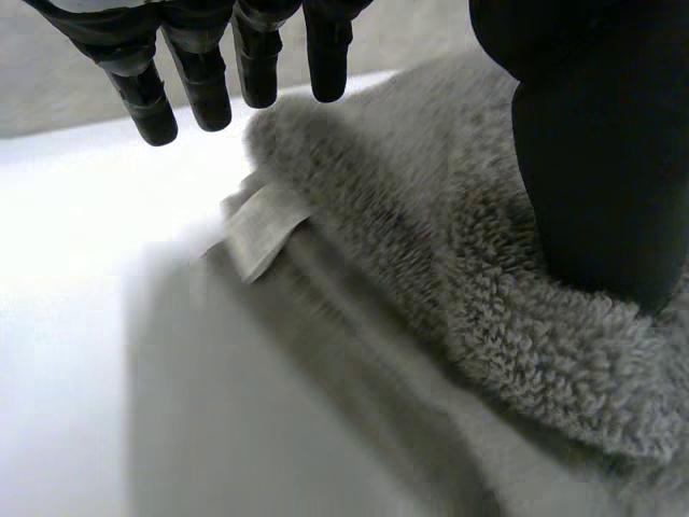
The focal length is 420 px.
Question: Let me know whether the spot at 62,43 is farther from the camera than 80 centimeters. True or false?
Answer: False

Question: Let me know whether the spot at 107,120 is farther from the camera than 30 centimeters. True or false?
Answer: True

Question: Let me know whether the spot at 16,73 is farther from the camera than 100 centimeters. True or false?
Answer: False

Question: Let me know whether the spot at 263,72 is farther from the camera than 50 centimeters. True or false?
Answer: False

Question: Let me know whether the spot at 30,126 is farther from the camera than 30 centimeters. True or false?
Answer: True

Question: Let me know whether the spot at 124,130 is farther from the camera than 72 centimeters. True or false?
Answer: False

